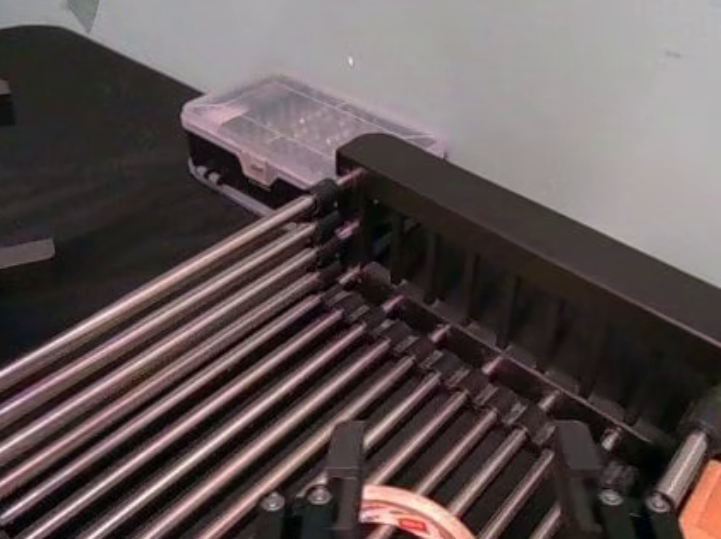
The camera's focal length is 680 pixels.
Query: Depth of the roll at [420, 522] from the viewer?
1: 0.429 m
2: 0.150 m
3: 0.254 m
Result: 3
Query: Find the real distance, not the image one, between the roll at [420, 522] and the spot at pixel [100, 512].
1: 0.127 m
2: 0.082 m
3: 0.198 m
Result: 1
Query: Which has the lower depth value, the spot at pixel [559, 320] or the spot at pixel [52, 286]?
1: the spot at pixel [52, 286]
2: the spot at pixel [559, 320]
Result: 2
Query: Straight-line distance, the spot at pixel [644, 101] to the spot at pixel [559, 320]?
1: 0.537 m
2: 0.122 m
3: 0.256 m
Result: 2
